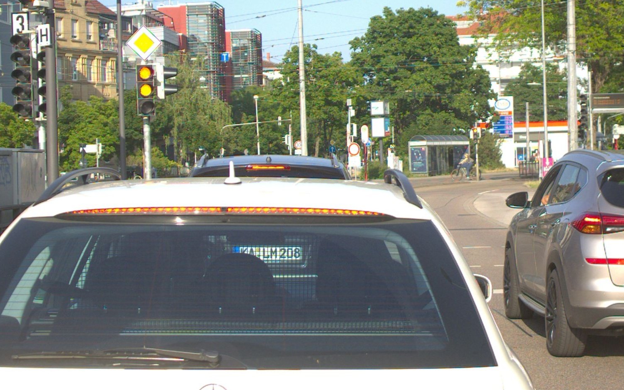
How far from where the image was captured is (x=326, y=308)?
340 cm

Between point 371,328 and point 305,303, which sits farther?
point 371,328

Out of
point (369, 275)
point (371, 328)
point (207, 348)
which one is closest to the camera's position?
point (207, 348)

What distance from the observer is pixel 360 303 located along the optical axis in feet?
11.5

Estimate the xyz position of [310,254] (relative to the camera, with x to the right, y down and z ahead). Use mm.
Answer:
(-2, 151, 3654)

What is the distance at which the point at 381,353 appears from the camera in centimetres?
348

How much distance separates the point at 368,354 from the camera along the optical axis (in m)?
3.57

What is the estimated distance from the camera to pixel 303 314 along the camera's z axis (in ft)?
11.2

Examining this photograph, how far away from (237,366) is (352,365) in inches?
10.7

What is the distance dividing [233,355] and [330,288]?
41 cm

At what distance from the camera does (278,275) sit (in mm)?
3589

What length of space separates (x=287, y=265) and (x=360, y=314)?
25 centimetres

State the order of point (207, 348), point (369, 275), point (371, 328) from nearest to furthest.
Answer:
point (207, 348)
point (369, 275)
point (371, 328)

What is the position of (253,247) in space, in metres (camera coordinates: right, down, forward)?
(-0.15, 0.13, 3.63)

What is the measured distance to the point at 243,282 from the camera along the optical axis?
3.62 meters

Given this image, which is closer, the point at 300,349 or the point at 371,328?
the point at 300,349

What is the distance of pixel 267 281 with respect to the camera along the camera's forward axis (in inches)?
138

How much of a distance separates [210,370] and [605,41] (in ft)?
217

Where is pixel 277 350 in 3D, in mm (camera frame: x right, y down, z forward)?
(-88, 392, 3643)

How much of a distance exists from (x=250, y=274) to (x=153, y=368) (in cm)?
33

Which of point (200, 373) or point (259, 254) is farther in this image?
point (259, 254)

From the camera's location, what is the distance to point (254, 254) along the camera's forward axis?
3653 mm

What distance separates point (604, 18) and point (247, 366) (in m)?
67.4
